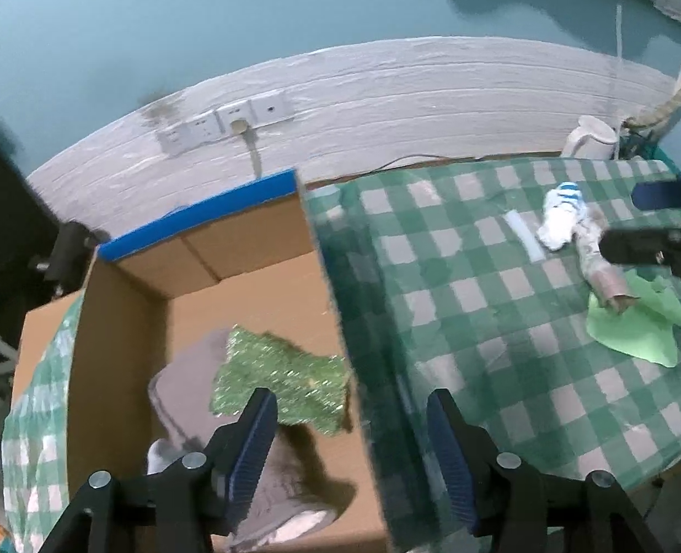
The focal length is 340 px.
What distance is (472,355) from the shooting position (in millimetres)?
273

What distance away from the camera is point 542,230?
327mm

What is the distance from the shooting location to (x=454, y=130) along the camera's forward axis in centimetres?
82.2

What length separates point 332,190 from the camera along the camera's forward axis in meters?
0.402

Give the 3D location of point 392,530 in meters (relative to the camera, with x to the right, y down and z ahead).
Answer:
(0.039, 0.191, 0.200)

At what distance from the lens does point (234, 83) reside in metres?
0.652

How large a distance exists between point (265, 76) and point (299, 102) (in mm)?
106

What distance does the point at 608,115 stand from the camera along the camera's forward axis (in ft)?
2.405

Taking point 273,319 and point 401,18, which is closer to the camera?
point 273,319

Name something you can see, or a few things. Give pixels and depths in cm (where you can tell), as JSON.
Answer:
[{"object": "checked table", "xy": [461, 321], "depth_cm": 29.2}, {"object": "clear plastic strip", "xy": [522, 236]}, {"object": "light green cloth", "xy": [638, 327], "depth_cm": 26.4}, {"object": "blue-edged cardboard box", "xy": [198, 277], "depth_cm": 34.6}, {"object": "grey patterned sock", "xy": [599, 266], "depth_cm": 27.6}, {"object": "glittery green cloth", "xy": [286, 381], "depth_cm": 25.0}]

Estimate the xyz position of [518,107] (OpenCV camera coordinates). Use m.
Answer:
(0.478, -0.478, 0.753)

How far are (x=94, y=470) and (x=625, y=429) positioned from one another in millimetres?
459

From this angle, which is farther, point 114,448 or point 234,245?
point 234,245

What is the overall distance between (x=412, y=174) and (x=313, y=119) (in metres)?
0.487

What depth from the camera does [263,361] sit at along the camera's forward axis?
0.259 metres

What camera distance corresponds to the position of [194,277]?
0.344m

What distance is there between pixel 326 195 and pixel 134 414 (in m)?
0.318

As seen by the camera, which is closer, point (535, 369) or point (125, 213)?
point (535, 369)
